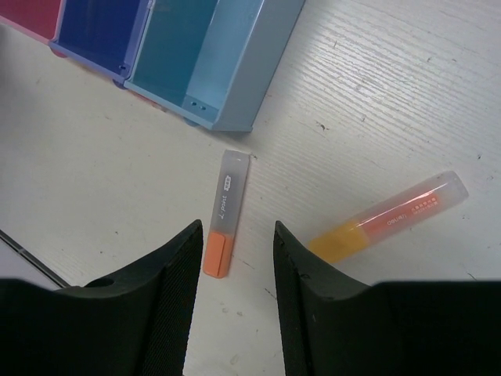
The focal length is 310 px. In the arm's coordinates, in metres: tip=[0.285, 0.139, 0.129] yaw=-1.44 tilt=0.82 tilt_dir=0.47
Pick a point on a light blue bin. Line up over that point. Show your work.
Light blue bin: pixel (209, 55)
Spot straight below the gripper: (290, 195)
Offset right in the picture ≈ -0.071 m
Offset up in the picture ≈ 0.117 m
Picture right, in the arm's axes = (cos(yaw), sin(yaw)) = (cos(-1.44), sin(-1.44)) = (0.130, -0.991)
Picture up, in the arm's axes = (-sin(yaw), cos(yaw)) = (0.991, 0.130)
Move = offset right × picture right + offset up × picture up = -0.071 × (0.130, -0.991) + 0.117 × (0.991, 0.130) = (0.107, 0.086) m
Goal = tip + move = (0.285, 0.139) + (0.107, 0.086) = (0.392, 0.225) m
Length of the move = √(0.107² + 0.086²) = 0.137 m
Lined up before moving (within 0.02 m)? 0.137 ≥ 0.02, so no
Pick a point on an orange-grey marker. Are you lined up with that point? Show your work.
Orange-grey marker: pixel (232, 175)
Spot straight below the gripper: (290, 195)
Offset right in the picture ≈ -0.048 m
Offset up in the picture ≈ 0.015 m
Picture right, in the arm's axes = (cos(yaw), sin(yaw)) = (cos(-1.44), sin(-1.44)) = (0.130, -0.991)
Picture up, in the arm's axes = (-sin(yaw), cos(yaw)) = (0.991, 0.130)
Move = offset right × picture right + offset up × picture up = -0.048 × (0.130, -0.991) + 0.015 × (0.991, 0.130) = (0.009, 0.050) m
Goal = tip + move = (0.285, 0.139) + (0.009, 0.050) = (0.294, 0.189) m
Length of the move = √(0.009² + 0.050²) = 0.051 m
Lined up (within 0.02 m)? 0.051 ≥ 0.02, so no
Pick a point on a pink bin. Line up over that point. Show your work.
Pink bin: pixel (34, 17)
Spot straight below the gripper: (290, 195)
Offset right in the picture ≈ -0.228 m
Offset up in the picture ≈ 0.154 m
Picture right, in the arm's axes = (cos(yaw), sin(yaw)) = (cos(-1.44), sin(-1.44)) = (0.130, -0.991)
Picture up, in the arm's axes = (-sin(yaw), cos(yaw)) = (0.991, 0.130)
Move = offset right × picture right + offset up × picture up = -0.228 × (0.130, -0.991) + 0.154 × (0.991, 0.130) = (0.123, 0.246) m
Goal = tip + move = (0.285, 0.139) + (0.123, 0.246) = (0.408, 0.385) m
Length of the move = √(0.123² + 0.246²) = 0.275 m
Lined up before moving (within 0.02 m)? 0.275 ≥ 0.02, so no
